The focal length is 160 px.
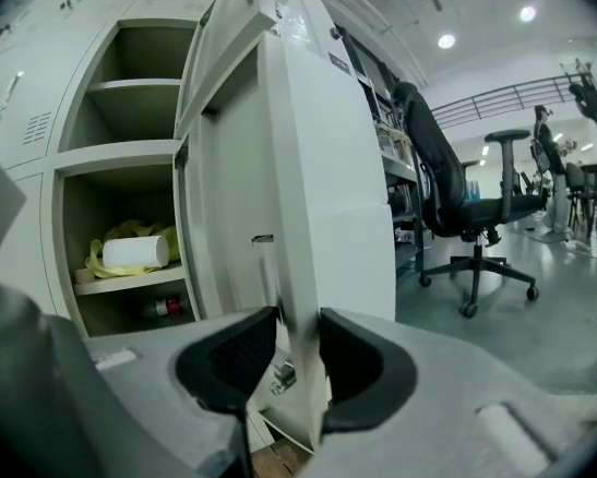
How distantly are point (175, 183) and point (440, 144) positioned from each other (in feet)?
3.222

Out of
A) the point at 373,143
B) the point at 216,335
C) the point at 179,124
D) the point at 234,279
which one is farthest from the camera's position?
the point at 373,143

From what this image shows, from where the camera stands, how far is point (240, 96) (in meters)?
0.117

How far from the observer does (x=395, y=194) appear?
1.368 meters

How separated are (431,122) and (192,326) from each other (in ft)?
3.291

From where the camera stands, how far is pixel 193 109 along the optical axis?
0.155 metres

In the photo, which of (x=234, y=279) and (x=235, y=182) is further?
(x=234, y=279)

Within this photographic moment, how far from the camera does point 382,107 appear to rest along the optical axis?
231.4 centimetres

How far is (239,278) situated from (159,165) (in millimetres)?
316

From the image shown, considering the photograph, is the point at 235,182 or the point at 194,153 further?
the point at 194,153

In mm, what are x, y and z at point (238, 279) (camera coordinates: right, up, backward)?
(-57, -39, -151)

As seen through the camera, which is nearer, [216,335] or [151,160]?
[216,335]

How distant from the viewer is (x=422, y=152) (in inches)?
27.04

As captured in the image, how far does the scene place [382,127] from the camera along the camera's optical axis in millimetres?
1499

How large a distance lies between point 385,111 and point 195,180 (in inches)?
144.82

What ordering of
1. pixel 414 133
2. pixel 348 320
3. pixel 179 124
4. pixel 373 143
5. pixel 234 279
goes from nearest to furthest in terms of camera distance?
pixel 348 320, pixel 234 279, pixel 179 124, pixel 373 143, pixel 414 133

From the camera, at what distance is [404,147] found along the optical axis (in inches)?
60.33

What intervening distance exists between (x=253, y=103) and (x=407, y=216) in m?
1.232

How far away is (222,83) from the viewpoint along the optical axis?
0.361 ft

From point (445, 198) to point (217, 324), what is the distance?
3.091 ft

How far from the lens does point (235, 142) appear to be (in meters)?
0.128

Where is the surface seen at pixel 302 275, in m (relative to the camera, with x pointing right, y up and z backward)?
(0.003, -0.023, -0.101)

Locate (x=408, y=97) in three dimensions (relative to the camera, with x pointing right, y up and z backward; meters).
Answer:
(0.577, 0.720, -0.584)
